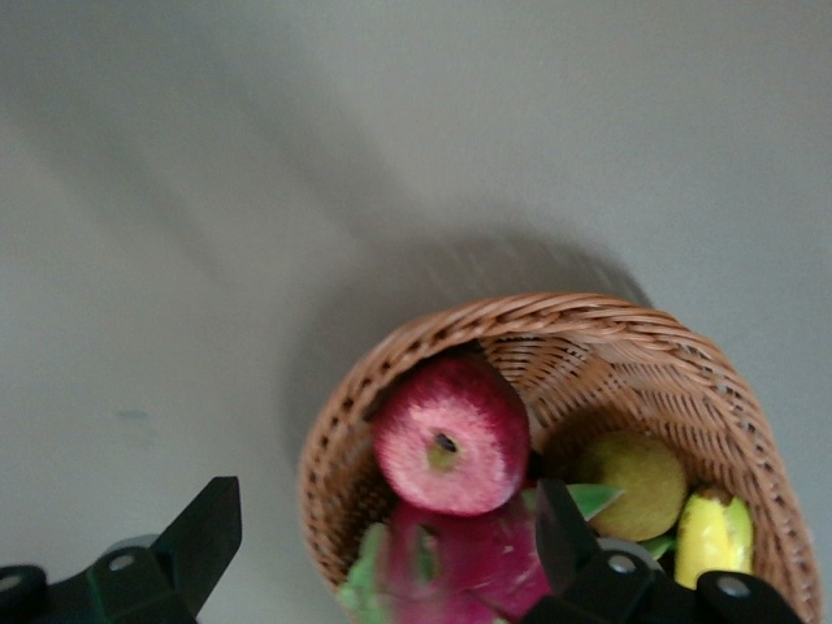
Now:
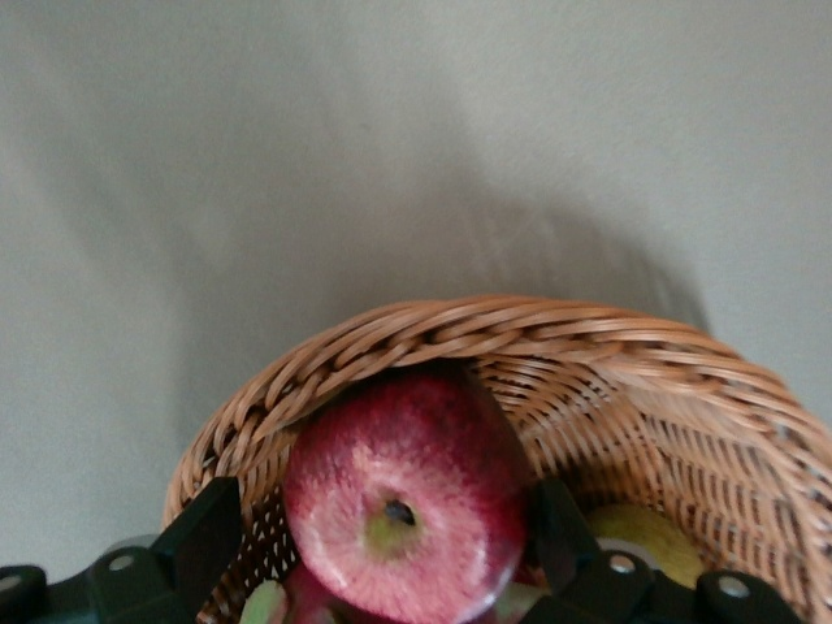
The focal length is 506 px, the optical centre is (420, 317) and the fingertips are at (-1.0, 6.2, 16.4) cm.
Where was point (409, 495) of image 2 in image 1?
[448, 429]
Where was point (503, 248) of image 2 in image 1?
[484, 270]
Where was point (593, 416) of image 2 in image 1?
[577, 373]
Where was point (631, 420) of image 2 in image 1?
[605, 370]
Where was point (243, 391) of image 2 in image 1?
[335, 393]
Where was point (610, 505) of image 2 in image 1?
[606, 435]
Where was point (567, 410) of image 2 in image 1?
[557, 372]
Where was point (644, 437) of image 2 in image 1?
[617, 381]
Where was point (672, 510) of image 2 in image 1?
[656, 431]
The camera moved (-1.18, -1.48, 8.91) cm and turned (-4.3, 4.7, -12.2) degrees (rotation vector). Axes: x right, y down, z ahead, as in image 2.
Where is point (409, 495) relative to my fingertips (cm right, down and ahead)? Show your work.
In image 1: (448, 429)
Lens distortion: small
Without the rotation = (448, 429) rotated by (4.3, -4.7, 12.2) degrees = (387, 389)
Shift in y = 389 - 495 = -106 px
Pixels from centre = 389 - 317 = 72 px
Depth = (focal length · move down - pixels from centre · move ahead) / shift = (506 · (-1.48) - 72 · 8.91) / (-106) = (-748.88 - 641.52) / (-106) = -1390.4 / (-106) = 13.1 cm
Right of the camera = (x - centre x) · depth / focal length = (409 - 420) · 13.1 / 506 = -0.3 cm
Down from the camera = (y - centre y) · depth / focal length = (495 - 317) · 13.1 / 506 = 4.6 cm
Offset = (right, down, depth) - fingertips = (-0.3, 4.6, 13.1) - (-1.0, 6.2, 16.4) = (0.7, -1.6, -3.3) cm
Would closing now pinch that exact spot? no
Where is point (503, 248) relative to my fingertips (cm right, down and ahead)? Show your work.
In image 1: (484, 270)
Lens distortion: small
Without the rotation = (484, 270) rotated by (4.3, -4.7, 12.2) degrees = (455, 242)
Shift in x = 455 - 503 = -48 px
Pixels from centre = 455 - 420 = 35 px
Depth = (focal length · move right - pixels from centre · move ahead) / shift = (506 · (-1.18) - 35 · 8.91) / (-48) = (-597.08 - 311.85) / (-48) = -908.93 / (-48) = 18.9 cm
Right of the camera = (x - centre x) · depth / focal length = (503 - 420) · 18.9 / 506 = 3.1 cm
Down from the camera = (y - centre y) · depth / focal length = (248 - 317) · 18.9 / 506 = -2.6 cm
Offset = (right, down, depth) - fingertips = (3.1, -2.6, 18.9) - (-1.0, 6.2, 16.4) = (4.1, -8.8, 2.5) cm
Would closing now pinch that exact spot? no
